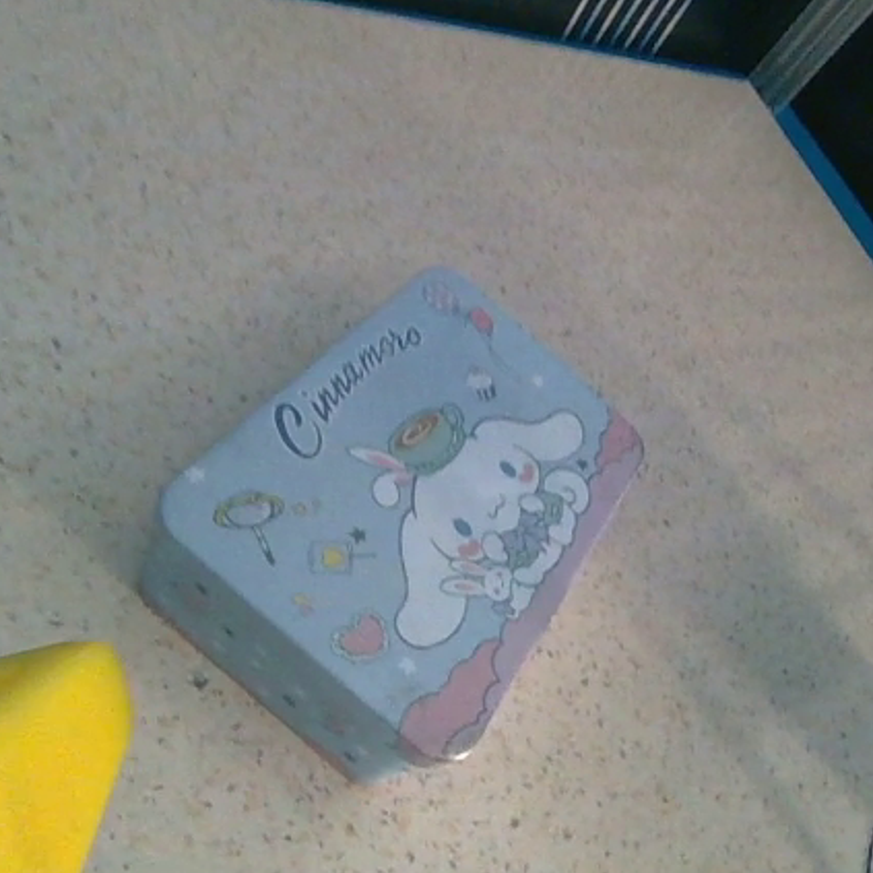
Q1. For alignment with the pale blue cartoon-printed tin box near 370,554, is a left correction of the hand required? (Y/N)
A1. Y

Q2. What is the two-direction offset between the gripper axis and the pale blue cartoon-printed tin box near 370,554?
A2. You'd move 5.1 cm left and 10.0 cm down.

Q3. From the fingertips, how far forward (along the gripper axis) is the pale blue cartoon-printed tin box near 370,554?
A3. About 15.0 cm along the axis.

